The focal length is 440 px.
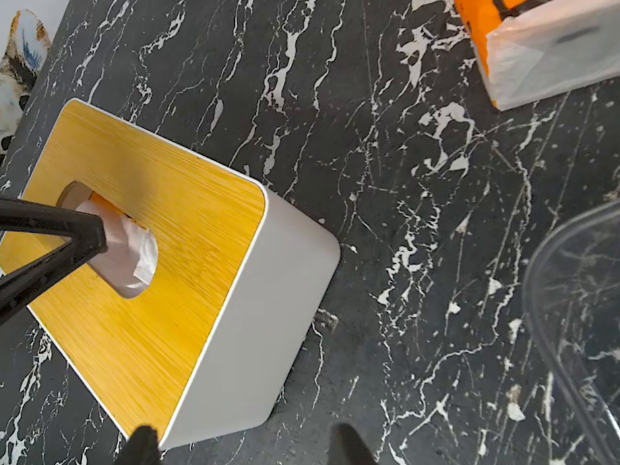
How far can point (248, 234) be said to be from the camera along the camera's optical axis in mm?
199

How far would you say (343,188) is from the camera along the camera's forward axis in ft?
0.958

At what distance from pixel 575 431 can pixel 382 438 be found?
0.086 m

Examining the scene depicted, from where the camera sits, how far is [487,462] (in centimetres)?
22.8

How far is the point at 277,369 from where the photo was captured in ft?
0.861

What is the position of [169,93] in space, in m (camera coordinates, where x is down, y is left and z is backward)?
(-0.123, 0.135, -0.397)

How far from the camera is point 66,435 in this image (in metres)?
0.356

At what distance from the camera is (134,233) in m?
0.238

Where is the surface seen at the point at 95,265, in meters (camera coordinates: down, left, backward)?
(0.018, 0.128, -0.248)

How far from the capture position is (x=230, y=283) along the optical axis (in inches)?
7.77

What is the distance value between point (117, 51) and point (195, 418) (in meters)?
0.400

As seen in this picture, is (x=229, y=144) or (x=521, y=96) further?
(x=229, y=144)

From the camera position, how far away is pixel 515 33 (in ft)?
0.643

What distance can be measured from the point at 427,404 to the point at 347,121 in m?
0.165

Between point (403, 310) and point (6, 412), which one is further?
point (6, 412)

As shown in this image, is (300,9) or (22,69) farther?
(22,69)

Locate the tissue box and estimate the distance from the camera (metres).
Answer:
(179, 314), 0.207 metres

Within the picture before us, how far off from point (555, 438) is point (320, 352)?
0.381 ft
